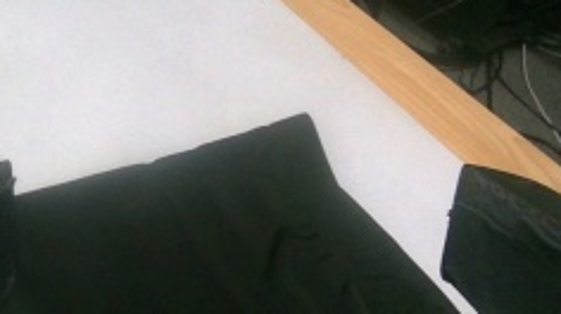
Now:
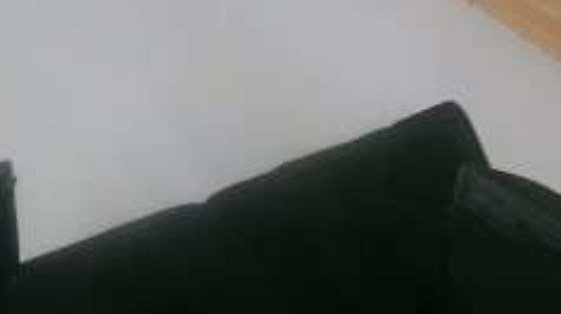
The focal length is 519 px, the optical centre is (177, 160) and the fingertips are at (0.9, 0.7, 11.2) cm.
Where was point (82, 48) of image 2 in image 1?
[74, 66]
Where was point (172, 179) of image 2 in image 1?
[129, 151]
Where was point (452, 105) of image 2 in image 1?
[306, 116]
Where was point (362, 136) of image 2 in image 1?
[249, 131]
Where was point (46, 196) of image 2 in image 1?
[44, 156]
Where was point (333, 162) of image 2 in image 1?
[230, 145]
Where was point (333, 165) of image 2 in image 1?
[230, 147]
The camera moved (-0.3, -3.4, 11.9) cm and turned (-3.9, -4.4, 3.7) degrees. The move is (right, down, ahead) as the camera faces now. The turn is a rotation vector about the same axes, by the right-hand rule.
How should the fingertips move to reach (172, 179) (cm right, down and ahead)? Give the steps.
Same point in image 1: (129, 151)
Lens distortion: small
Without the rotation = (129, 151) rotated by (3.9, 4.4, -3.7) degrees = (167, 118)
Parallax in y = 118 - 179 = -61 px
Pixels from centre = 118 - 160 = -42 px
Depth = (focal length × move down - pixels from centre × move ahead) / parallax = (519 × (-3.4) - (-42) × 11.9) / (-61) = (-1764.6 - (-499.8)) / (-61) = -1264.8 / (-61) = 20.7 cm
Right of the camera = (x - centre x) × depth / focal length = (172 - 177) × 20.7 / 519 = -0.2 cm
Down from the camera = (y - centre y) × depth / focal length = (179 - 160) × 20.7 / 519 = 0.8 cm
From the fingertips = (right, down, depth) - fingertips = (-0.2, 0.8, 20.7) - (0.9, 0.7, 11.2) = (-1.1, 0.1, 9.5) cm
Is that point where the fingertips would close? no
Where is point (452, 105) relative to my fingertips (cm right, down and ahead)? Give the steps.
Same point in image 1: (306, 116)
Lens distortion: small
Without the rotation = (306, 116) rotated by (3.9, 4.4, -3.7) degrees = (346, 69)
Parallax in x = 346 - 452 = -106 px
Pixels from centre = 346 - 177 = 169 px
Depth = (focal length × move right - pixels from centre × move ahead) / parallax = (519 × (-0.3) - 169 × 11.9) / (-106) = (-155.7 - 2011.1) / (-106) = -2166.8 / (-106) = 20.4 cm
Right of the camera = (x - centre x) × depth / focal length = (452 - 177) × 20.4 / 519 = 10.8 cm
Down from the camera = (y - centre y) × depth / focal length = (105 - 160) × 20.4 / 519 = -2.2 cm
From the fingertips = (right, down, depth) - fingertips = (10.8, -2.2, 20.4) - (0.9, 0.7, 11.2) = (9.9, -2.9, 9.2) cm
Is that point where the fingertips would close? no
